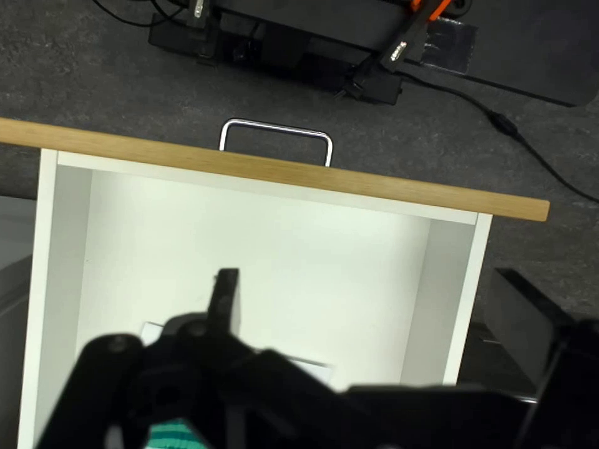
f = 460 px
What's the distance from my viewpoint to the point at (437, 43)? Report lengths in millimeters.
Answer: 449 millimeters
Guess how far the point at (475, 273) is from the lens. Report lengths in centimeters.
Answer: 42.0 centimeters
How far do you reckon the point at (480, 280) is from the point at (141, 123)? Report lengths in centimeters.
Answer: 99.8 centimeters
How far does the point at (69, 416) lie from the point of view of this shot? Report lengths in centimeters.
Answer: 8.4 centimeters
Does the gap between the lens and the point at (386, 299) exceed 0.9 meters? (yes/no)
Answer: no
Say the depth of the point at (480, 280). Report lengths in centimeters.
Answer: 129.2 centimeters
